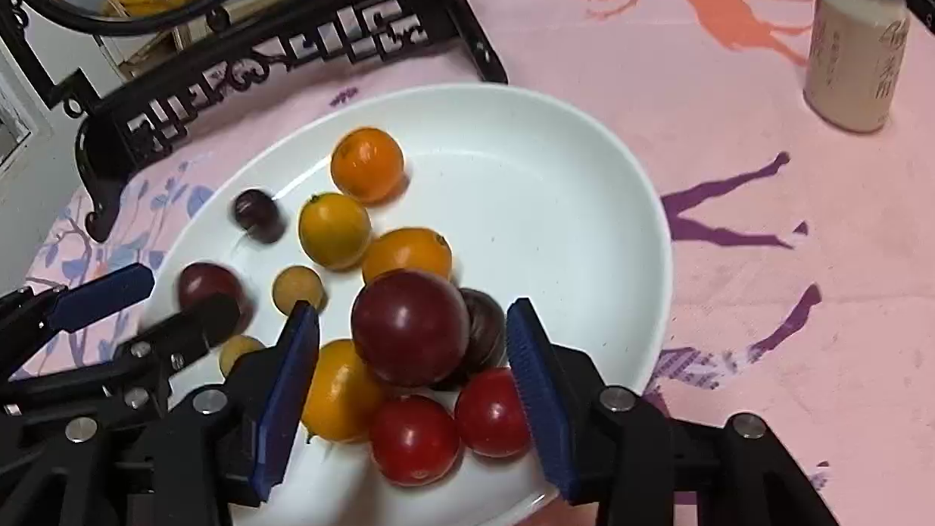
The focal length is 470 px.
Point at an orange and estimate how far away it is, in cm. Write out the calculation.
Pixel: (366, 161)
Endpoints: (337, 146), (402, 185)
Size in the image = √((402 - 337)² + (185 - 146)²) = 76 px
Physical size ≈ 4.1 cm
Distance from the camera = focal length × physical size / size in the image = 470 × 4.1 / 76 = 25.4 cm
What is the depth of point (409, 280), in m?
0.136
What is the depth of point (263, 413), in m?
0.074
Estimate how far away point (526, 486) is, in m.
0.115
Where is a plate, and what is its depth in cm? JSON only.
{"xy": [546, 209], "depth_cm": 21.7}
